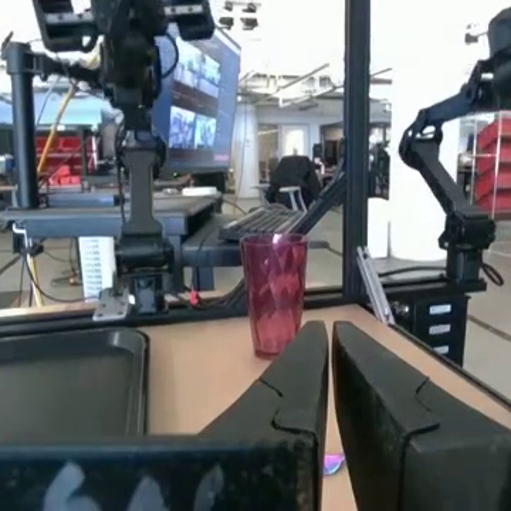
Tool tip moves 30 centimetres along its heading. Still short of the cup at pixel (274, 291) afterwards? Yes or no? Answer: Yes.
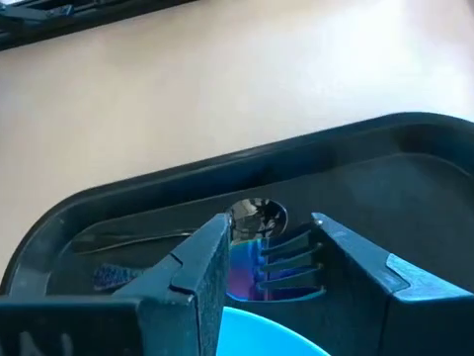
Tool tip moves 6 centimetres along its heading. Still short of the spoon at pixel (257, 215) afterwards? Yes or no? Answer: Yes.
